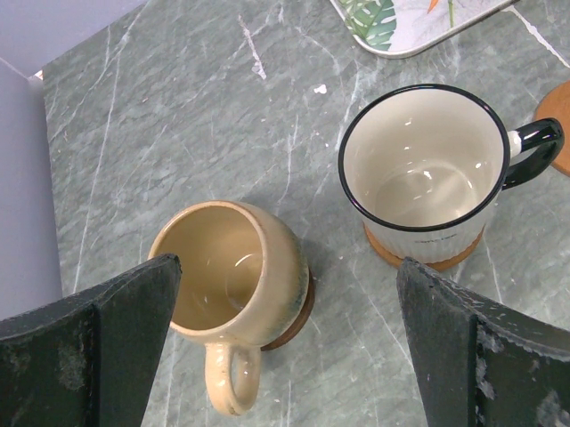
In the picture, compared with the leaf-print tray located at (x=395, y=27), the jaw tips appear lower.
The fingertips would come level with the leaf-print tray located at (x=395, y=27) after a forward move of 11.3 inches.
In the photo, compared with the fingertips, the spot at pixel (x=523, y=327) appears lower.
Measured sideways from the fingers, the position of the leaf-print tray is 3.6 inches to the right.
